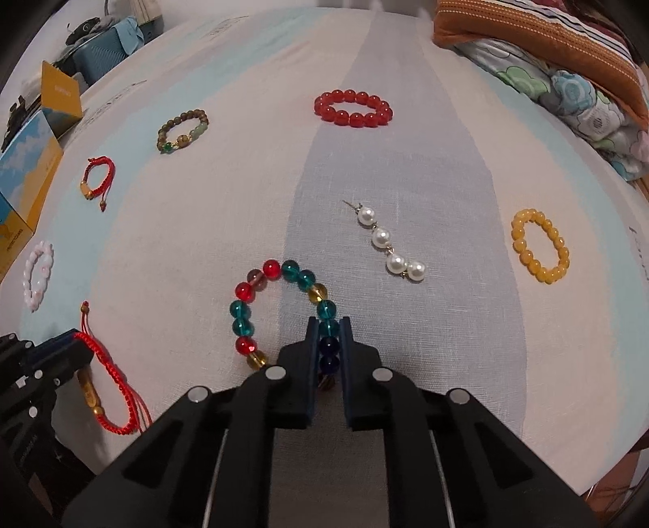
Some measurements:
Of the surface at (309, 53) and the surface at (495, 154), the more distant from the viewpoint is the surface at (309, 53).
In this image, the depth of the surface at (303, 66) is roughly 279 mm.
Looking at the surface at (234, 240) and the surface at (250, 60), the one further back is the surface at (250, 60).
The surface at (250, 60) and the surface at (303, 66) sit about 118 mm from each other.
